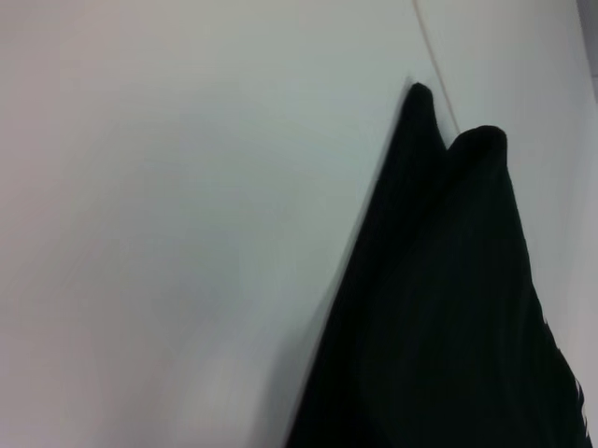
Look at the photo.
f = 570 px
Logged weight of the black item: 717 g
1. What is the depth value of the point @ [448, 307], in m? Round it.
~0.27m
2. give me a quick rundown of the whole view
A very dark object with two rounded tips rises from the bottom right against a plain, pale surface. A thin line runs down the surface from the top edge toward the object. The left side of the frame is mostly empty.
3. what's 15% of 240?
36
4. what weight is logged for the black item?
The black item's logged weight is 717 g.
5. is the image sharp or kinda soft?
It's soft and a bit blurry, with little fine detail visible.
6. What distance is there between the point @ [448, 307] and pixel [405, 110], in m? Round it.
~0.10m
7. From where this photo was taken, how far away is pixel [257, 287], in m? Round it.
~0.18m
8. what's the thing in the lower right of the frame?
It's a dark, nearly black shape with two rounded tips at the top, possibly fabric, but I can't tell exactly what it is.
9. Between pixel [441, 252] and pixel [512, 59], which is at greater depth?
pixel [512, 59]
